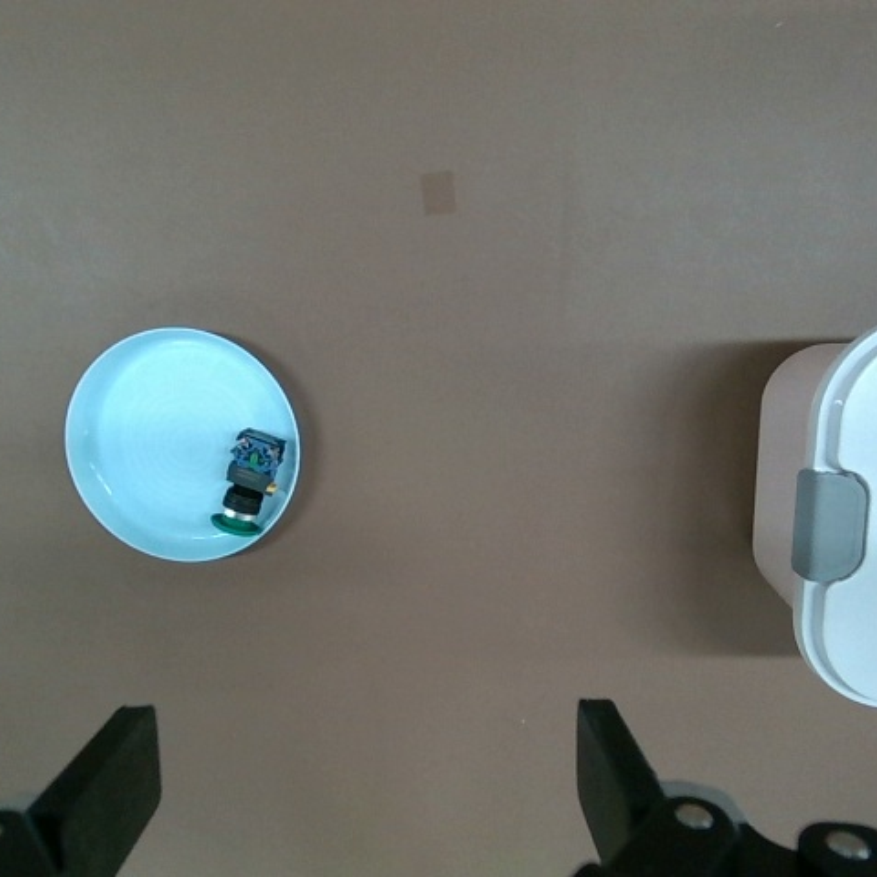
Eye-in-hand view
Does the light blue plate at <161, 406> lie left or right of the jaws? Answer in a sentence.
The light blue plate at <161, 406> is positioned to the gripper's left.
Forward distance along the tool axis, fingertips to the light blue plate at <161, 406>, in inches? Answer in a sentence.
Measured along the approach axis, the fingertips are short of the light blue plate at <161, 406> by 15.8 in.
